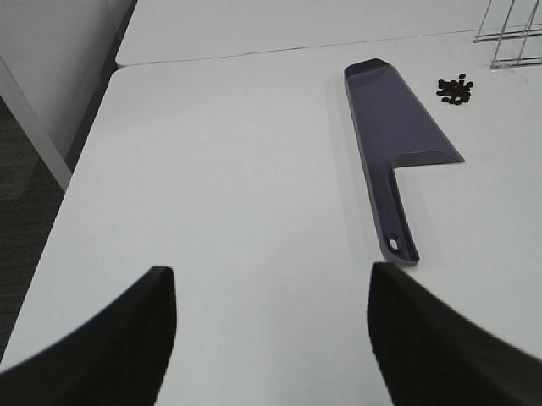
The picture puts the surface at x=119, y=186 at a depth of 0.50 m.
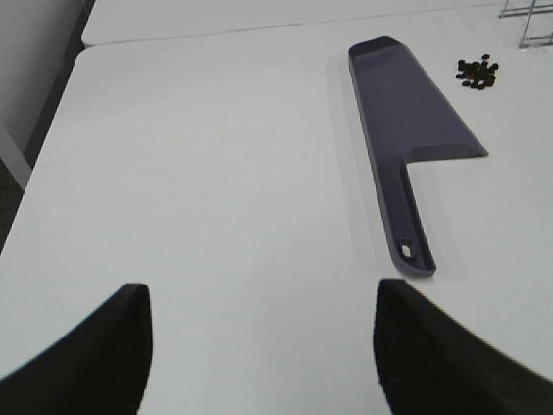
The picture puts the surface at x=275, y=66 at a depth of 0.59 m.
